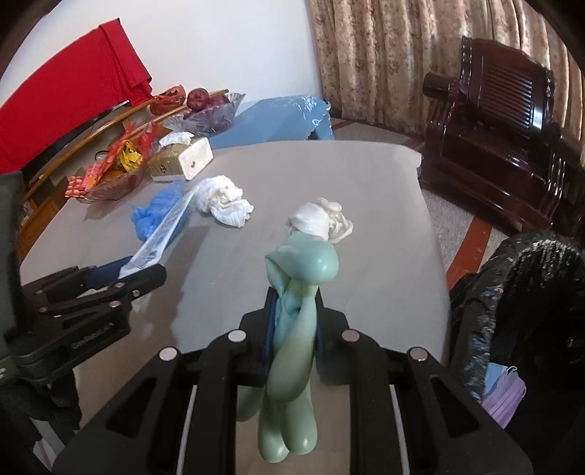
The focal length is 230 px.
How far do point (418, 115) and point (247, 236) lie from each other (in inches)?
73.51

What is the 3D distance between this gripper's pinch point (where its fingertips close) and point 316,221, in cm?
4.8

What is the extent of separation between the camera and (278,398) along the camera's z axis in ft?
0.220

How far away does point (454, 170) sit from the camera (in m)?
0.819

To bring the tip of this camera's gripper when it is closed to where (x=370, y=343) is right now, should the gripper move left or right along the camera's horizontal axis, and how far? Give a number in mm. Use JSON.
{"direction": "right", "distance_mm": 26}

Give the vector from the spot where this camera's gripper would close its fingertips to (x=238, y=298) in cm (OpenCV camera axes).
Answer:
(-4.9, 1.5, 5.5)

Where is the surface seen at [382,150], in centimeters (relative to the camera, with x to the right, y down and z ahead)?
(14.9, -14.9, 33.6)

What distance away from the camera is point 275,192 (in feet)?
0.947

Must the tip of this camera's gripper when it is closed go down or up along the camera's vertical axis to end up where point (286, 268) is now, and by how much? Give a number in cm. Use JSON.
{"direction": "up", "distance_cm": 2.4}

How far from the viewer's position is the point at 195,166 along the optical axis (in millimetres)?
375

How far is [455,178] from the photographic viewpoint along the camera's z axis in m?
0.835

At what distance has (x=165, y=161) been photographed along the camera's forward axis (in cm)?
35.1

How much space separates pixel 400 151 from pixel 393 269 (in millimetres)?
251

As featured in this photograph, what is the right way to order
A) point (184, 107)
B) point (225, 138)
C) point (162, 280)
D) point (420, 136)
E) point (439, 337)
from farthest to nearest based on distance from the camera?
1. point (420, 136)
2. point (184, 107)
3. point (225, 138)
4. point (162, 280)
5. point (439, 337)

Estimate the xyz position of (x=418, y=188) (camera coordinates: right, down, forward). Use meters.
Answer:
(0.164, -0.066, 0.257)

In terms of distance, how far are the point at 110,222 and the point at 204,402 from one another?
45.8cm

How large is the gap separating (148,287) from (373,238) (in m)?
0.199

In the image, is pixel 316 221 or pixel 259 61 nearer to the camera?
pixel 316 221

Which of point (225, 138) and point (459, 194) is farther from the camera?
point (459, 194)

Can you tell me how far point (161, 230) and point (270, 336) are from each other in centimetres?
16.3

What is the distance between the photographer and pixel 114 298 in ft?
0.325

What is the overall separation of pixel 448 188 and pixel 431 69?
41.10 inches

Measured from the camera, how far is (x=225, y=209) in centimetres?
25.1

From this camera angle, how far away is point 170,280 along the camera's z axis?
0.686 feet

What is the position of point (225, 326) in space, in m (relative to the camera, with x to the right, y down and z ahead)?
(-0.055, 0.071, 0.166)

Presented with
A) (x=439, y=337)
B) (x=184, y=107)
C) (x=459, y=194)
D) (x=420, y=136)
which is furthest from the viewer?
(x=420, y=136)

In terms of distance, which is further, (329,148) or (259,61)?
(259,61)
